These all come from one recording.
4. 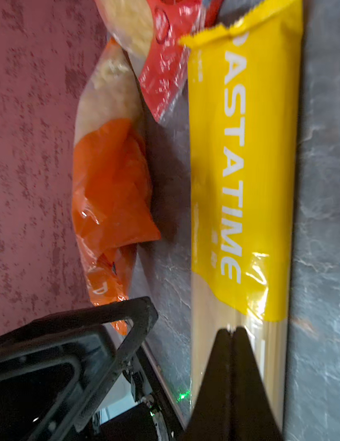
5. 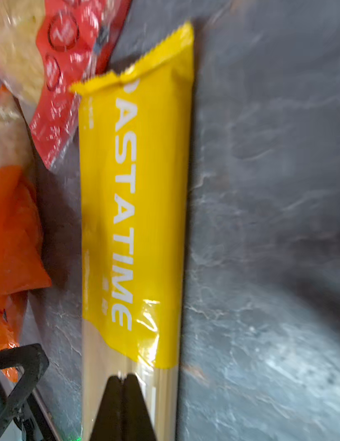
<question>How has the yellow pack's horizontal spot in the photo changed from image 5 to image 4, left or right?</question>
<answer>Right</answer>
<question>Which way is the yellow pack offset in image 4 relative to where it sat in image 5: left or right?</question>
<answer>Right</answer>
